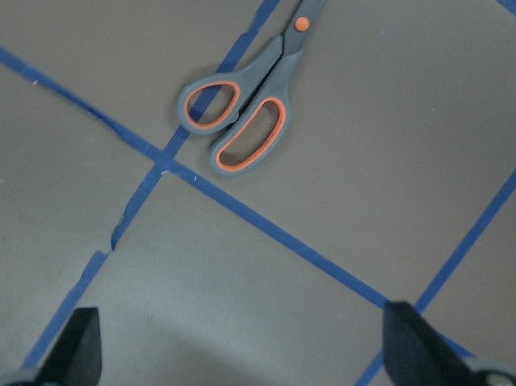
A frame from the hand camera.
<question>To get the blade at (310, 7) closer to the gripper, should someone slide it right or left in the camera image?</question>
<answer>Left</answer>
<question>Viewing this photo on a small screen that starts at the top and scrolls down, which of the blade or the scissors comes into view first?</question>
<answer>The blade</answer>
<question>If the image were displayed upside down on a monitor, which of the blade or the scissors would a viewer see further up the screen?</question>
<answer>The scissors</answer>
